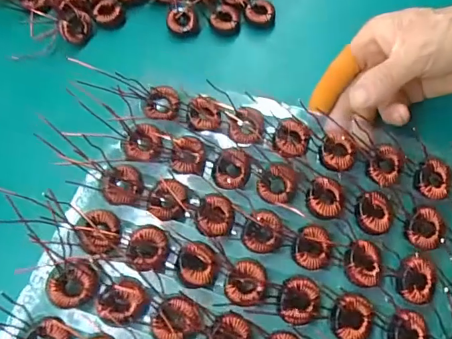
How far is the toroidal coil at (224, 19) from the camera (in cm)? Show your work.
Edges: (209, 17), (240, 17)
Actual size: about 2.7 cm
Size in the image = 240 - 209 = 31 px
Focal length: about 430 px
Distance = focal length * actual size / size in the image = 430 * 2.7 / 31 = 37.5 cm
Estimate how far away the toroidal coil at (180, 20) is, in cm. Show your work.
Edges: (166, 20), (198, 20)
Actual size: about 2.8 cm
Size in the image = 198 - 166 = 32 px
Distance = focal length * actual size / size in the image = 430 * 2.8 / 32 = 37.6 cm
